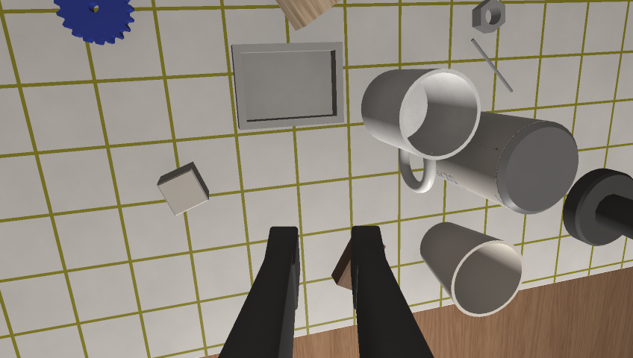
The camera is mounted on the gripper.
Can you tell how far the can seen at [515, 162] is from the camera in mm? Tell me briefly. -> Maybe 295 mm.
nearer the camera? the cup seen at [478, 273] or the tray seen at [288, 84]
Tell me briefly. -> Going with the tray.
what's the real distance the nut seen at [496, 16] to the cup seen at [478, 273]
Answer in mm. Tell me briefly. -> Straight line: 252 mm.
800 mm: is the nut seen at [496, 16] farther than that from the camera? -> No.
How far away does the cube seen at [184, 189] sit from the point where this was shot in mm? Answer in a sentence. -> It's roughly 319 mm from the lens.
